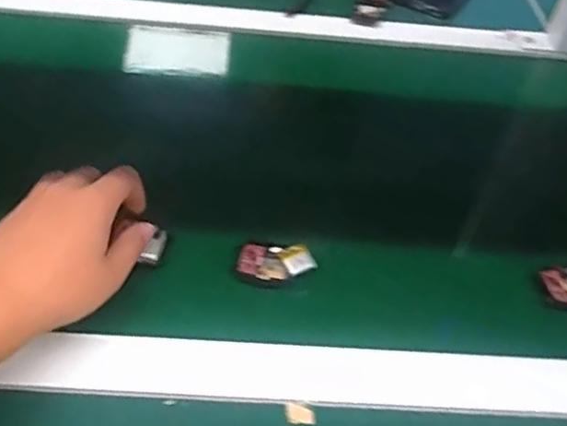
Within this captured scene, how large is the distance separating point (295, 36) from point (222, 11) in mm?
88

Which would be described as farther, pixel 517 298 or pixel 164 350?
pixel 517 298

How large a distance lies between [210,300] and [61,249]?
0.640ft

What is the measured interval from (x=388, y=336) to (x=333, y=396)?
5.49 inches

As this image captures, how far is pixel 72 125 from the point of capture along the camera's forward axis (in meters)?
0.660

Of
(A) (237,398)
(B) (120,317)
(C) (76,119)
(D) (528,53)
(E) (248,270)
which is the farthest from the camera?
(D) (528,53)

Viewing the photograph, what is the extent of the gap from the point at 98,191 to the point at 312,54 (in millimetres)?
408

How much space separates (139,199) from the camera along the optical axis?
0.476 metres

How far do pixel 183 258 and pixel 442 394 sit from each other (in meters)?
0.246

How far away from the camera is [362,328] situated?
0.554 metres

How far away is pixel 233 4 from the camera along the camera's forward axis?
0.744 metres

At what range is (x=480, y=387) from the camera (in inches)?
16.93

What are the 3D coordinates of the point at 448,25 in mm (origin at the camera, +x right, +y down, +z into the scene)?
(199, -226, 771)

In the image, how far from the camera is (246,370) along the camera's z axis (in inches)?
16.86

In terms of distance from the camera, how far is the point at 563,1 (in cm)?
72.9

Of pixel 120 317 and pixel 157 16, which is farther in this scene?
pixel 157 16

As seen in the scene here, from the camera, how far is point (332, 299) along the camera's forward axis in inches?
22.37

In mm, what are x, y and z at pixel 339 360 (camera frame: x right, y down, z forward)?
(37, 99, 440)

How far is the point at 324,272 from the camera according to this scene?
1.888 feet

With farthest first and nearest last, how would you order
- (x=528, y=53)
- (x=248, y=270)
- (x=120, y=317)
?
(x=528, y=53), (x=120, y=317), (x=248, y=270)

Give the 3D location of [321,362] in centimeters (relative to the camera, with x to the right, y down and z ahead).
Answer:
(2.6, 10.0, 43.9)

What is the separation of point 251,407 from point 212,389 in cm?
2.8

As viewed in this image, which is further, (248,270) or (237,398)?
(248,270)
